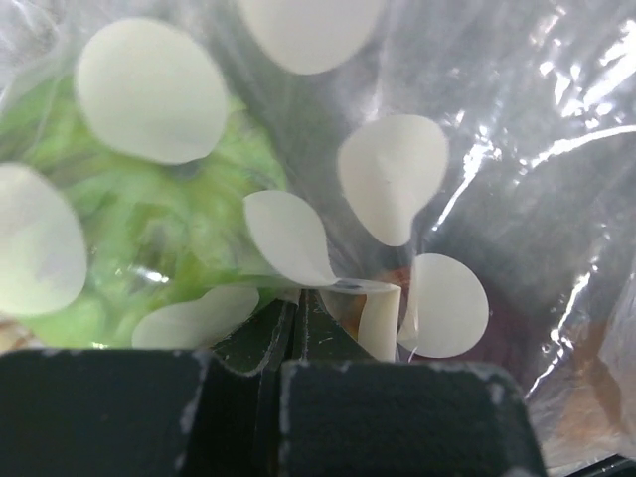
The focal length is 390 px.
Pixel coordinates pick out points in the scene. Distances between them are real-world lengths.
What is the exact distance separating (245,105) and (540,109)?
0.328ft

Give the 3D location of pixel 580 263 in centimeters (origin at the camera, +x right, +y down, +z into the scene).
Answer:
(11.1, 1.0, 16.2)

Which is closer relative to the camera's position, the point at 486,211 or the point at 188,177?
the point at 188,177

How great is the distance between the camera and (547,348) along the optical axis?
176 millimetres

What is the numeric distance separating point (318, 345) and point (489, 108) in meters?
0.10

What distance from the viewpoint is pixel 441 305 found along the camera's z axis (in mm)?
159

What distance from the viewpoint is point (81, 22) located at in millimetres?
109

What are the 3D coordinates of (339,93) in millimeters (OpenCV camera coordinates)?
(7, -48, 127)

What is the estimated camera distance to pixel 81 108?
110 millimetres

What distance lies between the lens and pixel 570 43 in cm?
12.2

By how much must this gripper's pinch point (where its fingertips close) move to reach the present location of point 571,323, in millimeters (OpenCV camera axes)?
(120, 19, 23)

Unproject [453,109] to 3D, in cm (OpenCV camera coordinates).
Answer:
(4.6, -4.4, 13.1)

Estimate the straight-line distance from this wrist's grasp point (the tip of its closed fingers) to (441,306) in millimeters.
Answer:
59

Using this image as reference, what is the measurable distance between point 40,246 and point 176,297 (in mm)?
42

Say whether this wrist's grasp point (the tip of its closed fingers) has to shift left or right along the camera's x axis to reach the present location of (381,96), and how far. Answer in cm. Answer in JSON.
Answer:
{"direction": "right", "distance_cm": 2.7}

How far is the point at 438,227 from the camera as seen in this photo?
15.1 centimetres

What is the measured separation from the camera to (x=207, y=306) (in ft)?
0.43

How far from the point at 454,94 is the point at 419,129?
0.051ft

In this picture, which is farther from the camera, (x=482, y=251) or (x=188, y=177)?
(x=482, y=251)

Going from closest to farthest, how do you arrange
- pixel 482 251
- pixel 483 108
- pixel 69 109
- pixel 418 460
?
pixel 418 460, pixel 69 109, pixel 483 108, pixel 482 251

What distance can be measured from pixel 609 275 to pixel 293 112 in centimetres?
14.9

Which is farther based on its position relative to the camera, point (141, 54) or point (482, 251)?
point (482, 251)

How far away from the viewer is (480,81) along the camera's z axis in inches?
5.01

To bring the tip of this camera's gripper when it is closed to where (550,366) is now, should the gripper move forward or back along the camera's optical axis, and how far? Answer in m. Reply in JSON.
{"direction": "forward", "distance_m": 0.029}

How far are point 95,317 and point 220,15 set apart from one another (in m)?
0.10

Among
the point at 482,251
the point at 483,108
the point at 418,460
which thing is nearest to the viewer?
the point at 418,460

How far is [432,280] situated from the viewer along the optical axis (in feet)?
0.52
